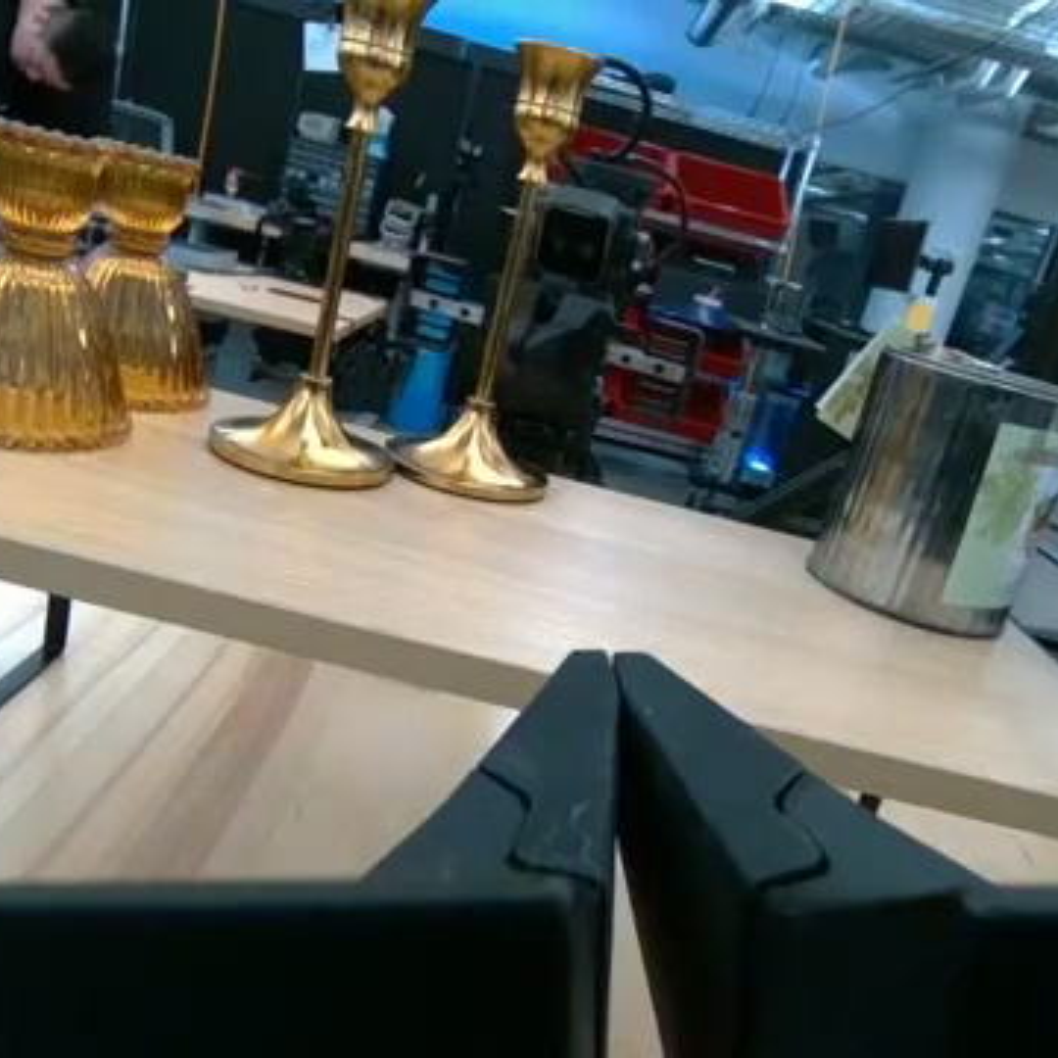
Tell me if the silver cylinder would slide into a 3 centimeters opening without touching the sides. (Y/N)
N
